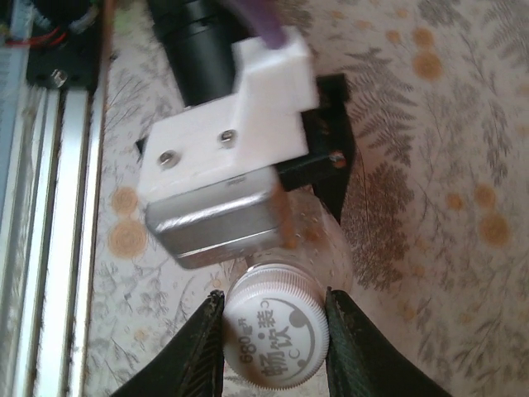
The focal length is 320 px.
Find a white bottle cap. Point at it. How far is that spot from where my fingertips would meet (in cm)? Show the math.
Where the fingertips would meet: pixel (272, 309), depth ≈ 9.6 cm
White bottle cap: pixel (276, 330), depth ≈ 7.1 cm
Forward = object depth − fingertip depth = 7.1 − 9.6 = -2.5 cm
Right of the fingertips ≈ 0.0 cm
Down from the fingertips ≈ -0.4 cm
Total distance = √(forward² + right² + down²) = √((-2.5)² + 0.0² + (-0.4)²) = 2.5 cm
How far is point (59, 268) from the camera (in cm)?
31.6
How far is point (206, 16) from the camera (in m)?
0.131
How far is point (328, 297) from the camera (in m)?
0.086
